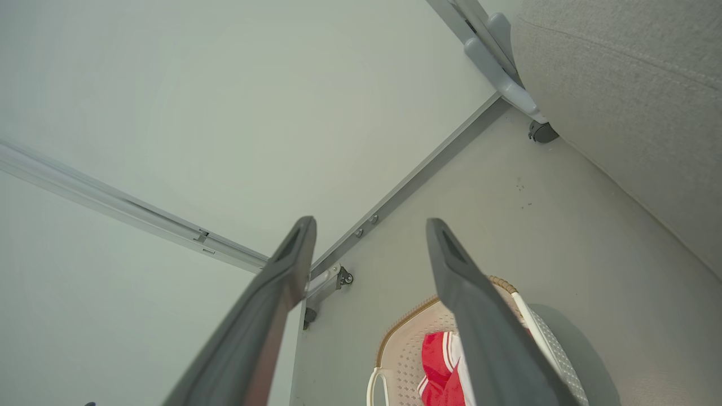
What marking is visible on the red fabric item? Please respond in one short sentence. The red fabric item has white stripes.
Is the seat at (620, 84) at less than 400 mm from the camera? yes
What is the distance between the clothing at (436, 361) and the seat at (620, 84), measured point to point, in mm? Digits only. 462
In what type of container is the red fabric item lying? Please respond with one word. Basket
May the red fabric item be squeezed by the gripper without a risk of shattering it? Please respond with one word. Yes
